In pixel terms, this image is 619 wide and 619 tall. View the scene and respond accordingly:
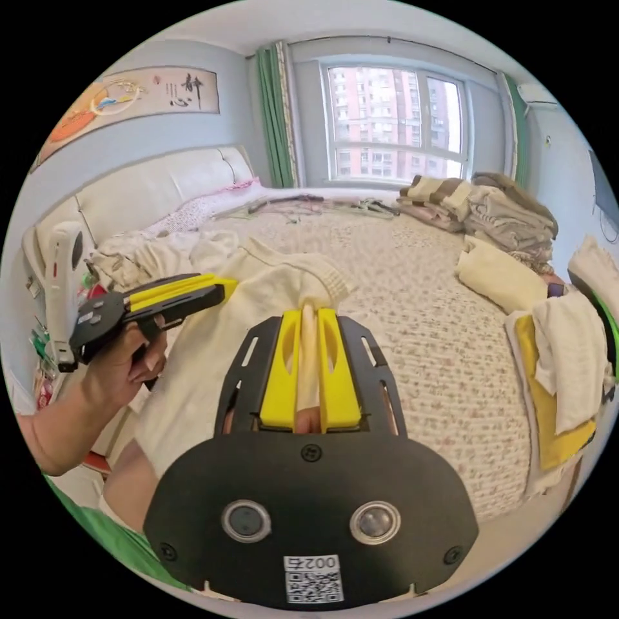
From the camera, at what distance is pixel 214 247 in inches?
20.90

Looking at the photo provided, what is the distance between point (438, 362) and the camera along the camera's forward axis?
0.777 ft

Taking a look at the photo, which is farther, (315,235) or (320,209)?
(320,209)

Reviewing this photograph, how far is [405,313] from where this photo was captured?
0.316 metres

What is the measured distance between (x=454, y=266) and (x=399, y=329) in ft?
1.106

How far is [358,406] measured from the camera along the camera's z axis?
2.52 inches

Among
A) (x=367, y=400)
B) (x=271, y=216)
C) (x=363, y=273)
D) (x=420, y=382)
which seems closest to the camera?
(x=367, y=400)

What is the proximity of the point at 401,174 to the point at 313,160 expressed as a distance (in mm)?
1195

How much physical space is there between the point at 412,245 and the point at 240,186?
5.449 feet

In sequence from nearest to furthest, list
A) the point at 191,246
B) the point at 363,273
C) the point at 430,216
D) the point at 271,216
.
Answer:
the point at 363,273, the point at 191,246, the point at 430,216, the point at 271,216

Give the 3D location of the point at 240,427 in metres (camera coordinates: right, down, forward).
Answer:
(-0.026, 0.041, 0.055)

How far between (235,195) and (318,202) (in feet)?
2.866

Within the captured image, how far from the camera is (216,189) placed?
1204mm

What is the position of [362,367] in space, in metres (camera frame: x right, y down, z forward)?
(0.023, 0.023, 0.078)

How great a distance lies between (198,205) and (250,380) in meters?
1.512

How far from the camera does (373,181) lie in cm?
184.6

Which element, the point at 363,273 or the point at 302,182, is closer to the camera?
the point at 363,273

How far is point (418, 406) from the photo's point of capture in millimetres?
196

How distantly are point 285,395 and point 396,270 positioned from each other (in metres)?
0.448

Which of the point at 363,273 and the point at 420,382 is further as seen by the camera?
the point at 363,273

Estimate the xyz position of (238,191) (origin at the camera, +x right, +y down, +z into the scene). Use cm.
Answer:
(-67.5, -114.7, 137.3)

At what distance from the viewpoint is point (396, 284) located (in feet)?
1.263

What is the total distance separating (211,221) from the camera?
3.316ft
